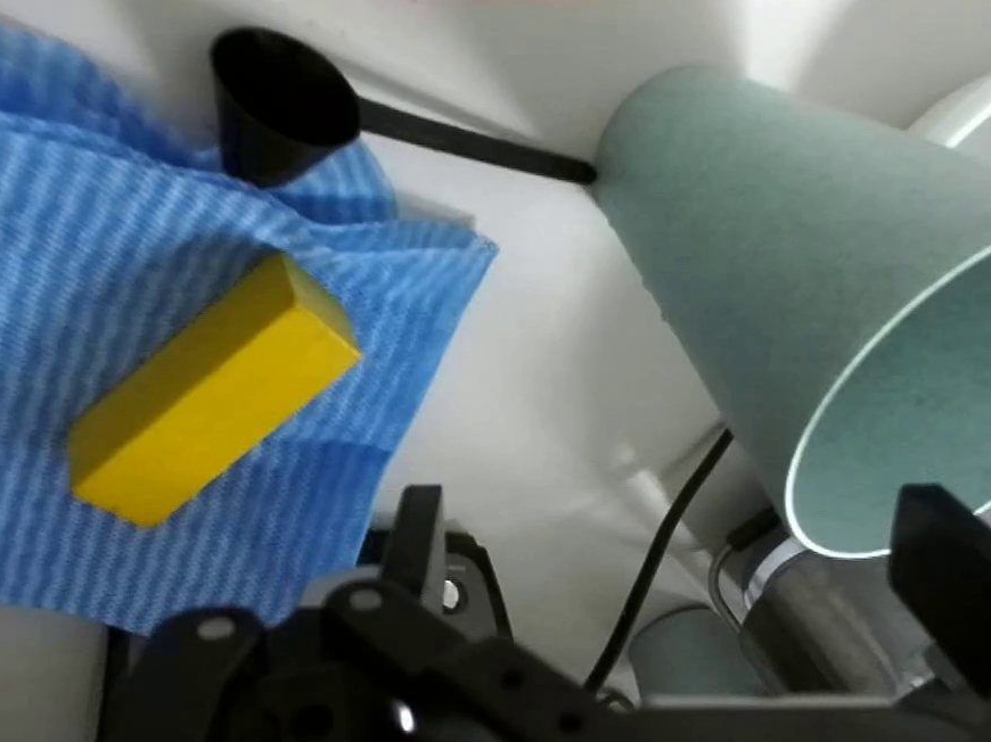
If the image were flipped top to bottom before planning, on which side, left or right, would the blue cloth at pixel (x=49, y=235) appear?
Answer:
left
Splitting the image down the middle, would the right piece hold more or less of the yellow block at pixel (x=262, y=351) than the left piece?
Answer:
less
